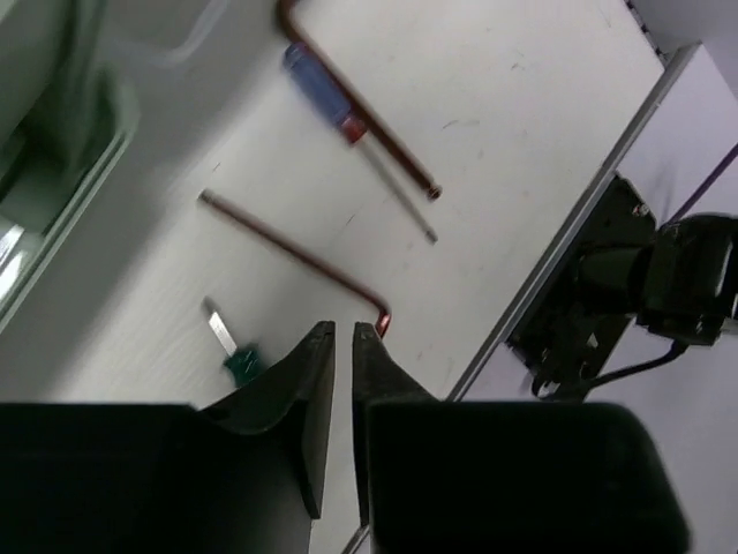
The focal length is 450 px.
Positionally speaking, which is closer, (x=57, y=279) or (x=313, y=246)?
(x=57, y=279)

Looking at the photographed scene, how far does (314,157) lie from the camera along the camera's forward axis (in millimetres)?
316

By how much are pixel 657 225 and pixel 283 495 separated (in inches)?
20.09

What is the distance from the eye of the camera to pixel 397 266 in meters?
0.346

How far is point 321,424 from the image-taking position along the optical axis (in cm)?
12.3

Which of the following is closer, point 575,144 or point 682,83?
point 575,144

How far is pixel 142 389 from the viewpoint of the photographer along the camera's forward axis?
0.278 m

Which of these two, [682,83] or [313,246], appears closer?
[313,246]

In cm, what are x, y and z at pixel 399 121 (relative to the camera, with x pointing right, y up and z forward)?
(3.0, 12.0, 34.1)

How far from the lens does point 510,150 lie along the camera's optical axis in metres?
0.384

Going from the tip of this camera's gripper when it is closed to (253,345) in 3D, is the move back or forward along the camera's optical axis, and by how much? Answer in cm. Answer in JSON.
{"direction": "forward", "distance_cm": 15.4}

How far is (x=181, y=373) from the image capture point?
0.287 meters

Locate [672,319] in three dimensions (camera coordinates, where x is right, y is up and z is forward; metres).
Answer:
(0.217, -0.026, 0.311)

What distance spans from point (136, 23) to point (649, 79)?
1.523 ft

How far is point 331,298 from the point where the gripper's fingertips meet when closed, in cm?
17.6

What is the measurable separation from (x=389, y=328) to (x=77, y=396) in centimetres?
20.8

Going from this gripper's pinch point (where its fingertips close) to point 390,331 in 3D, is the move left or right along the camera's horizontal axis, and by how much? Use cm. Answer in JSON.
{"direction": "right", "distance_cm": 2.8}

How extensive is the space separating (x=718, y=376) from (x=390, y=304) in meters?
0.444

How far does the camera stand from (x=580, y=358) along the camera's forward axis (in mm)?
420

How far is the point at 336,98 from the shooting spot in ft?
1.023

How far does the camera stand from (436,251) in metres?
0.359

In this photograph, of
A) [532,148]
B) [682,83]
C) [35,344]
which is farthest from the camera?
[682,83]

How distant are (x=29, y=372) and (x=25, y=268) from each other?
0.194ft

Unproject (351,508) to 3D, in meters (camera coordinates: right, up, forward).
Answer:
(-0.007, -0.171, 0.339)

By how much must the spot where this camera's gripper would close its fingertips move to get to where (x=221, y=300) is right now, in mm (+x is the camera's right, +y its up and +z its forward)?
(-85, 4, 146)

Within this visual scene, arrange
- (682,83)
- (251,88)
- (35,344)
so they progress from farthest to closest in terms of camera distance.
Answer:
(682,83) → (251,88) → (35,344)

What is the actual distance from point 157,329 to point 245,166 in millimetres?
118
